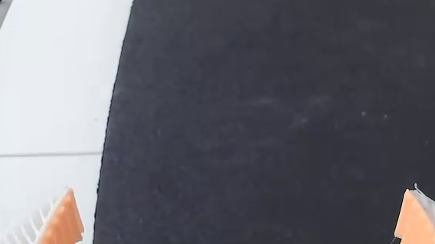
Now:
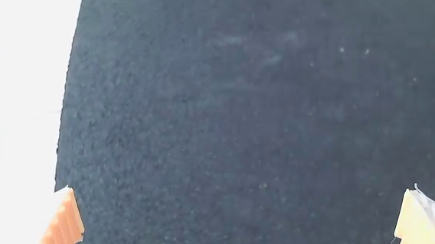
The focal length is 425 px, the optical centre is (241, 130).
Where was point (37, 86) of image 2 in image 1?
[77, 127]
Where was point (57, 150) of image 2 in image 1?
[97, 190]
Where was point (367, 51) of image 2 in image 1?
[385, 117]
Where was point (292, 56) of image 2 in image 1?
[318, 119]
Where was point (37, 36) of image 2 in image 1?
[78, 78]
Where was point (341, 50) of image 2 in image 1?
[363, 114]
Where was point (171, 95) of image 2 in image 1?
[207, 149]
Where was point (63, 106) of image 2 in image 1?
[104, 149]
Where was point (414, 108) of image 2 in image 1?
[423, 170]
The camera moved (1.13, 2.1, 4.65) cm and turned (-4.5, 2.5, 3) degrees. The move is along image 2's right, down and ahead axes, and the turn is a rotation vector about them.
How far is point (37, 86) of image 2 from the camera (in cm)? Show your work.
Same point in image 1: (77, 127)
Lens distortion: too large to triangulate
Depth ≈ 44.0 cm
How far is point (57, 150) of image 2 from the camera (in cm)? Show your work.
Same point in image 1: (97, 190)
Lens distortion: too large to triangulate
Depth ≈ 39.2 cm
